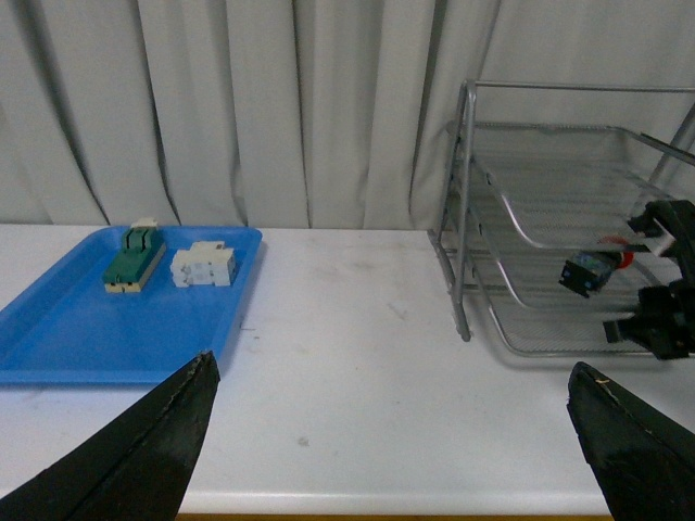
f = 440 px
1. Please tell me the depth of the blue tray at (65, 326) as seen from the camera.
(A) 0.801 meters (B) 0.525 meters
(B)
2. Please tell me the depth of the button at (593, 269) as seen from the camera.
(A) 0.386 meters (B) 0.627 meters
(A)
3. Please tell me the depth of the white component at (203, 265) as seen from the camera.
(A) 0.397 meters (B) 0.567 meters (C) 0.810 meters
(B)
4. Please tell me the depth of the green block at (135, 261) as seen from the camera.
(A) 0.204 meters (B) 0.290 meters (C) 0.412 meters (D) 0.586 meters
(D)
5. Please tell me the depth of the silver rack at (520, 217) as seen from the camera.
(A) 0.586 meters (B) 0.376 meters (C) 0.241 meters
(B)
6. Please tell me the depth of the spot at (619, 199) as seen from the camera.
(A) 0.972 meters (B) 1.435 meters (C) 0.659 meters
(C)
